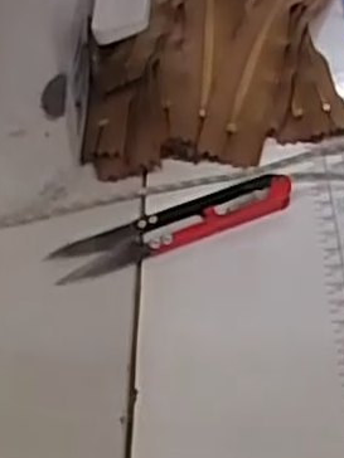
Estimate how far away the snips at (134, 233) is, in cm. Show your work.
Endpoints: (60, 279), (291, 194)
Actual span ~ 10.2 cm
Span in pixels = sqrt((291 - 60)**2 + (279 - 194)**2) = 246 px
Focal length ~ 900 px
Distance from the camera = focal length * actual span / span in pixels = 900 * 10.2 / 246 = 37.3 cm
